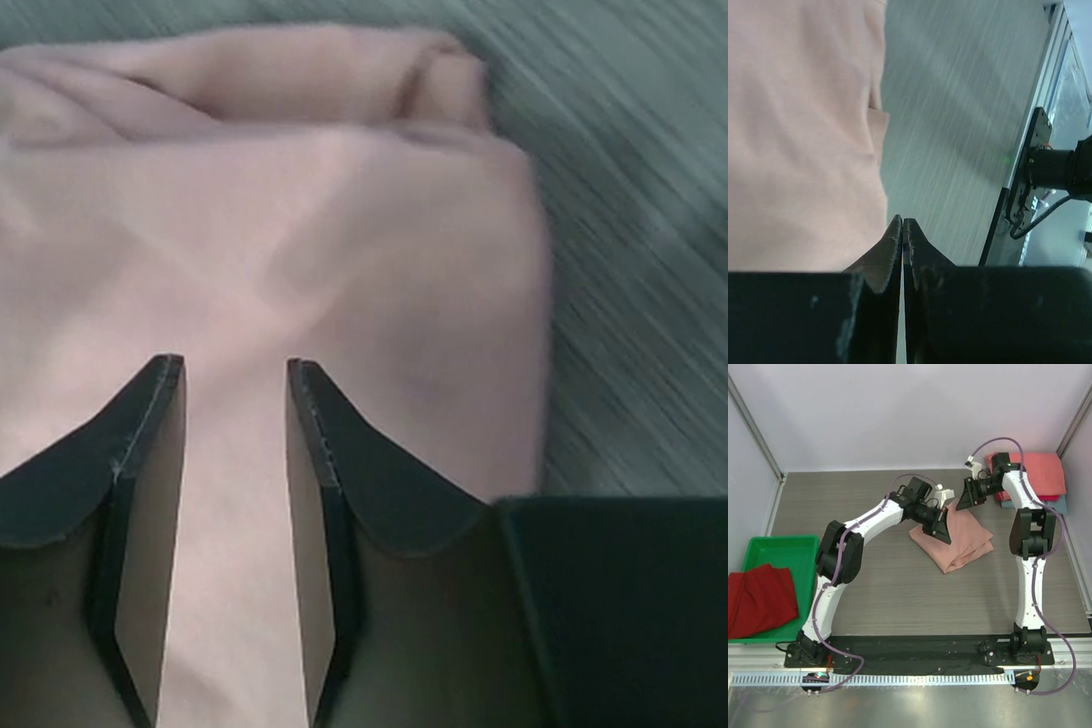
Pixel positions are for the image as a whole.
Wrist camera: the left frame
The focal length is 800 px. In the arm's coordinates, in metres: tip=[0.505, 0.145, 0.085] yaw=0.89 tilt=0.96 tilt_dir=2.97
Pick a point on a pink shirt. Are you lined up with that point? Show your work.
Pink shirt: pixel (223, 201)
Spot straight below the gripper: (336, 348)
Error right in the image ≈ -0.025 m
Error up in the image ≈ 0.034 m
Image right, in the arm's axes = (cos(yaw), sin(yaw)) = (cos(0.89), sin(0.89)) = (0.629, 0.777)
Image up, in the arm's axes = (-sin(yaw), cos(yaw)) = (-0.777, 0.629)
Move = error right · image right + error up · image up = -0.025 · (0.629, 0.777) + 0.034 · (-0.777, 0.629) = (-0.042, 0.002) m
Target = tip + move = (0.505, 0.145) + (-0.042, 0.002) = (0.463, 0.147) m
Length of the move = √((-0.042)² + 0.002²) = 0.042 m
Lined up (within 0.02 m)? 0.042 ≥ 0.02, so no
